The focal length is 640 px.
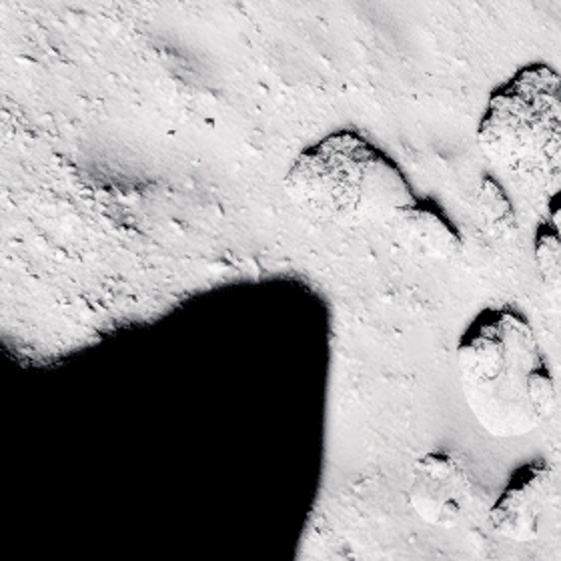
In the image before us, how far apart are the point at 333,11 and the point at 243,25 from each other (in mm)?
952

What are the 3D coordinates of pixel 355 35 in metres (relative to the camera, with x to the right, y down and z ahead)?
(0.69, -2.15, 5.66)

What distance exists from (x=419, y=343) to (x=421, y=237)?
856 mm

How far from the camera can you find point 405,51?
5.87 metres

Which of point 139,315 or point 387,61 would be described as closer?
point 139,315

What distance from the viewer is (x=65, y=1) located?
4608 mm

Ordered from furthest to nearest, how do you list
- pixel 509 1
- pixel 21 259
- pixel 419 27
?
pixel 509 1 > pixel 419 27 > pixel 21 259

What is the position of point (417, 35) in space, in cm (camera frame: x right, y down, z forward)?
(133, -231, 602)

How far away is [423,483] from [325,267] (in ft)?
5.71

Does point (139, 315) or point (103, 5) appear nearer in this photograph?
point (139, 315)

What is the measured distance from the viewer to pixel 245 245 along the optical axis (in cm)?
458

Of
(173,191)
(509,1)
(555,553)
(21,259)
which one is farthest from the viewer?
(509,1)

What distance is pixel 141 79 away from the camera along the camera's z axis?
4655mm

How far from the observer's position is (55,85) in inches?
173

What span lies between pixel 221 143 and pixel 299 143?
0.65 meters

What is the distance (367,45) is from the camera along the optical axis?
569 cm

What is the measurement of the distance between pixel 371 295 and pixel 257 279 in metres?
0.93

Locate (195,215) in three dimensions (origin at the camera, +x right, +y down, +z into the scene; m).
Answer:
(-0.55, -0.44, 4.50)

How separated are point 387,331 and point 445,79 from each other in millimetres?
2680

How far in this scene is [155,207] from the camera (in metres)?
4.40

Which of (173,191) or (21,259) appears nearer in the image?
(21,259)

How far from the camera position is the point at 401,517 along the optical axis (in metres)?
4.41

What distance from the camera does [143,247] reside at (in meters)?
4.28
